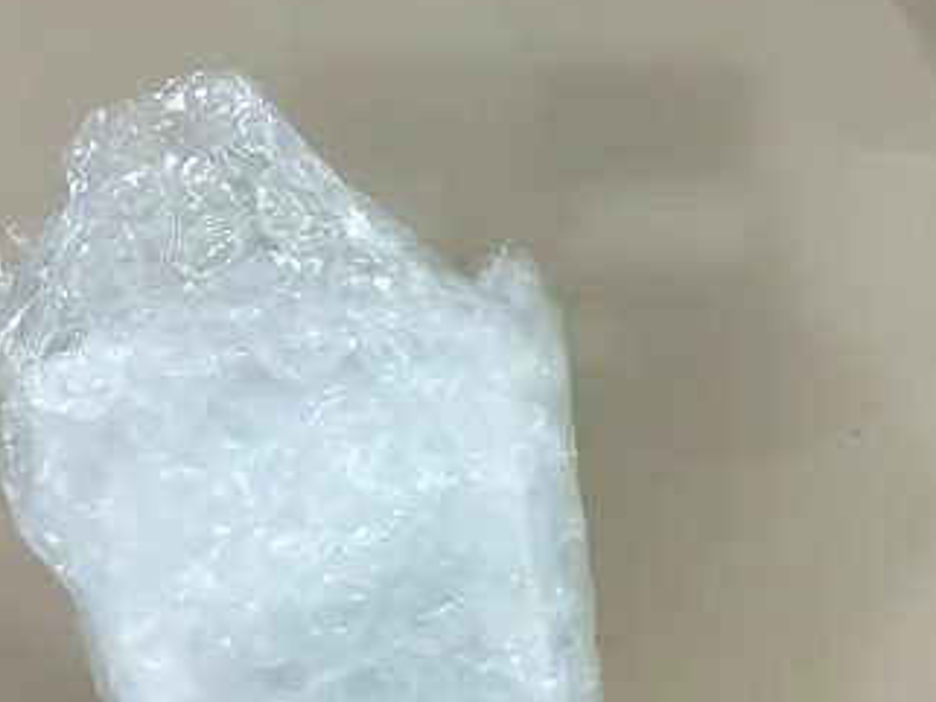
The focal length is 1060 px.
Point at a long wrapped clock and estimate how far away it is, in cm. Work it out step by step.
Location: (313, 648)
Edge pixels: (91, 658), (586, 561)
Size in the image = sqrt((586 - 91)^2 + (658 - 561)^2) = 504 px
Real size ≈ 5.4 cm
Distance = focal length * real size / size in the image = 1060 * 5.4 / 504 = 11.4 cm
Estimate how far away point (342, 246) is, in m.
0.098
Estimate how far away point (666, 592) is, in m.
0.190
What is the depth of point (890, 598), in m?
0.189
